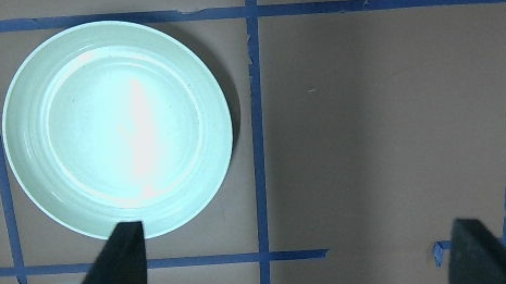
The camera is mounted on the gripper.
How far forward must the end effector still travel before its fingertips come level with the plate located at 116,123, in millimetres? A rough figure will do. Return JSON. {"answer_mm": 294}
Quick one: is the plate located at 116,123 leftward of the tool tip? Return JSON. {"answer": true}
